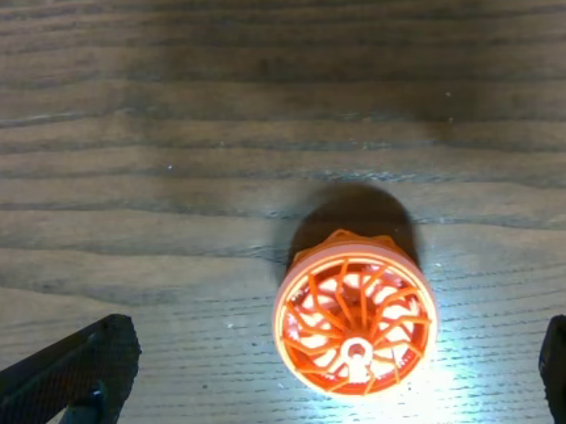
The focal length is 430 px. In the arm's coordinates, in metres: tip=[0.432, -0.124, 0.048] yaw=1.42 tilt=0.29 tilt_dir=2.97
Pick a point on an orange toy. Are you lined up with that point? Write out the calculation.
Orange toy: at (356, 318)
Spot straight below the gripper: (328, 283)
Error right in the picture ≈ 0.009 m
Error up in the picture ≈ -0.010 m
Picture right, in the arm's axes = (cos(yaw), sin(yaw)) = (cos(1.42), sin(1.42)) = (0.150, 0.989)
Picture up, in the arm's axes = (-sin(yaw), cos(yaw)) = (-0.989, 0.150)
Move = error right * picture right + error up * picture up = 0.009 * (0.150, 0.989) + (-0.010) * (-0.989, 0.150) = (0.011, 0.007) m
New position = tip + move = (0.432, -0.124) + (0.011, 0.007) = (0.443, -0.117) m
Length of the move = sqrt(0.011^2 + 0.007^2) = 0.013 m
Lined up (within 0.02 m)? 0.013 < 0.02, so yes
